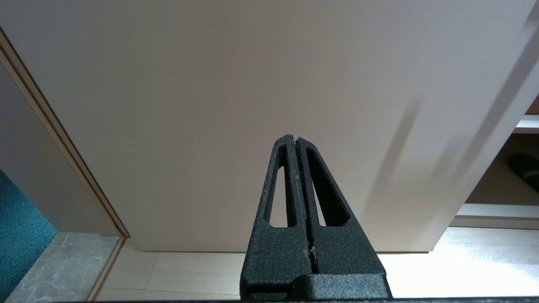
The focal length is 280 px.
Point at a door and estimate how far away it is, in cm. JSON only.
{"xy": [236, 84], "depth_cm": 50.5}
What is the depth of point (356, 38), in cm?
44.5
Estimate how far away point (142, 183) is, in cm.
68.4
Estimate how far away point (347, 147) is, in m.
0.591
